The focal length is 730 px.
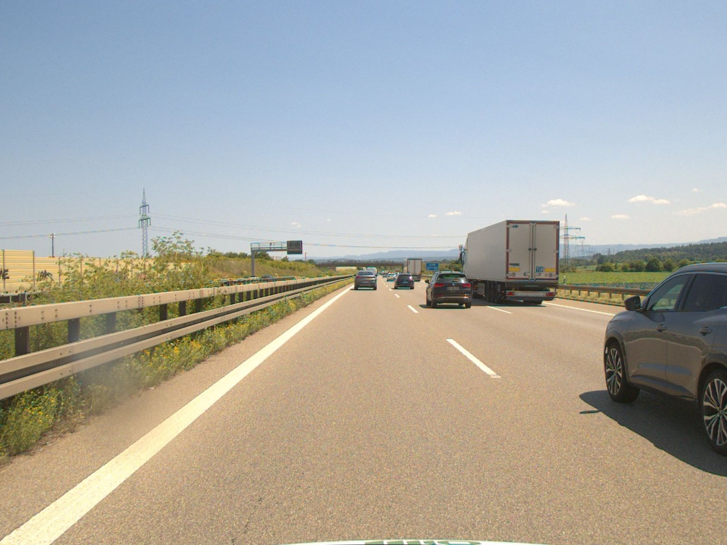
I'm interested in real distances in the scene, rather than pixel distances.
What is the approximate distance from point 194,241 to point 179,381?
5888 millimetres

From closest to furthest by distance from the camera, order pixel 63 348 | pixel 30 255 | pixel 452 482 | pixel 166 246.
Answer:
1. pixel 452 482
2. pixel 63 348
3. pixel 166 246
4. pixel 30 255

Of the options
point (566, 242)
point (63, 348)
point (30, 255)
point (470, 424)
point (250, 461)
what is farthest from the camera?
point (30, 255)

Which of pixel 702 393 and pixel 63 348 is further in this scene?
pixel 63 348

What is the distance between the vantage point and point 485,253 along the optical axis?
1637 inches

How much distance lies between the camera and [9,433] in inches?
252

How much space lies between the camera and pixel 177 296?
13021 mm

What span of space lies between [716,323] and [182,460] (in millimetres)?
4890

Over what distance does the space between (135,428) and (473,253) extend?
39753mm

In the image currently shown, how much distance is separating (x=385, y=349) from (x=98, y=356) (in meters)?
7.22

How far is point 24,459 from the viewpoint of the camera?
19.9ft

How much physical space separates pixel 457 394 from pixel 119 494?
16.4 ft

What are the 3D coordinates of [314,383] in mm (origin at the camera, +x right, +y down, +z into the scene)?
(-691, 1491, 10413)

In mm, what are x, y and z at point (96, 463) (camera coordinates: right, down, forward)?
(-2169, 1475, 6032)

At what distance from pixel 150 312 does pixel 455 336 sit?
882cm

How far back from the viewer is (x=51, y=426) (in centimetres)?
657

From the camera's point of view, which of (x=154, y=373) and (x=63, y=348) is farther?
(x=154, y=373)

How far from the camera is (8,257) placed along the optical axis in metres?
57.9

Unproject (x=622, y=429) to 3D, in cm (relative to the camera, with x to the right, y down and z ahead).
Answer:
(259, 150, 728)

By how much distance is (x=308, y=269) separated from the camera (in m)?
64.2

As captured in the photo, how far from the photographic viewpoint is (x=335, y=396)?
9.31 metres

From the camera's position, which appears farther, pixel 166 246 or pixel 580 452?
pixel 166 246

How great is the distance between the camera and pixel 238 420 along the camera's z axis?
770 centimetres
